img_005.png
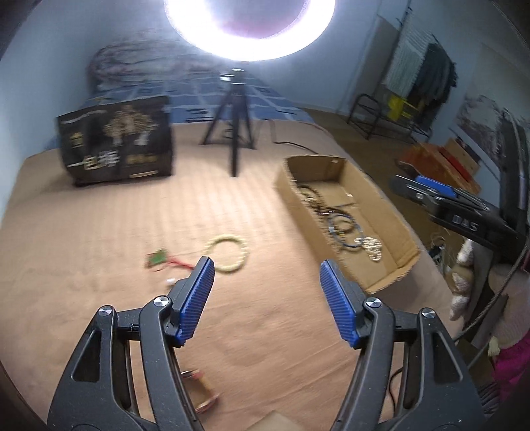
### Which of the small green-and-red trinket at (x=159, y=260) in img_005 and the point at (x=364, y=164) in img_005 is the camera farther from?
the point at (x=364, y=164) in img_005

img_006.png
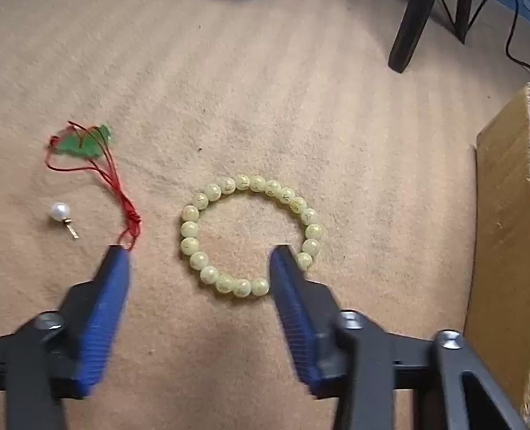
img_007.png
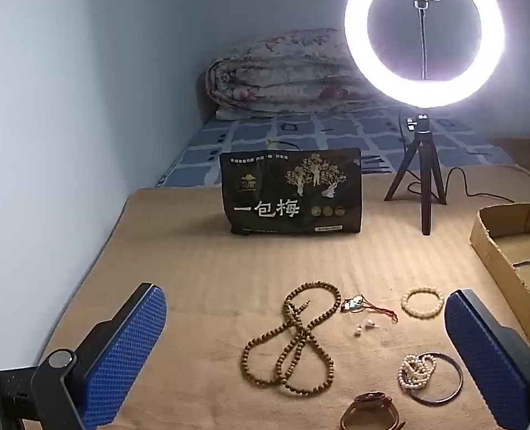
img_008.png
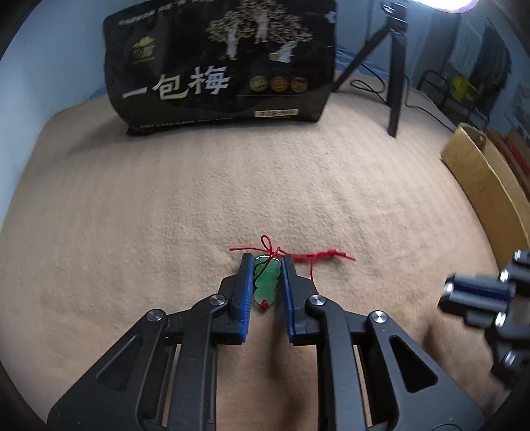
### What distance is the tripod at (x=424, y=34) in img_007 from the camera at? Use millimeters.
429 mm

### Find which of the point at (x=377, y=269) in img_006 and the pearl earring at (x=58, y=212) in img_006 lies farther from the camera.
the point at (x=377, y=269) in img_006

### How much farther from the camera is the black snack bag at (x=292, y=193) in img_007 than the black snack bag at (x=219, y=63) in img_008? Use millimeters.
414 mm

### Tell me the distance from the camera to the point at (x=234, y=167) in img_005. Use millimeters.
393 mm

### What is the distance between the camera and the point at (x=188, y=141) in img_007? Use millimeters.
1150 mm

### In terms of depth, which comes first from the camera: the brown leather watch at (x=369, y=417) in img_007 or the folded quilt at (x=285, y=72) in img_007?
the brown leather watch

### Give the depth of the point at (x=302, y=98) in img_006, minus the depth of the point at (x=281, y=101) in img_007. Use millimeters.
-1062 mm

